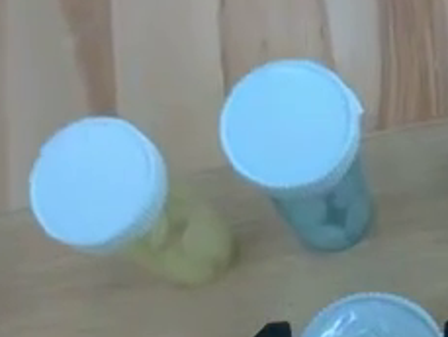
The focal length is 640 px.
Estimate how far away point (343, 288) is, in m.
0.173
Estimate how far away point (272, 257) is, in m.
0.178
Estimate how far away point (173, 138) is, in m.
0.241
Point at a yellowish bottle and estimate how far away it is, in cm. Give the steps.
Position in the image: (106, 204)
Edge pixels: (120, 250), (156, 147)
Span in pixels = √((156 - 120)² + (250 - 147)²) = 109 px
True span ≈ 2.1 cm
Depth = focal length × true span / span in pixels = 640 × 2.1 / 109 = 12.3 cm
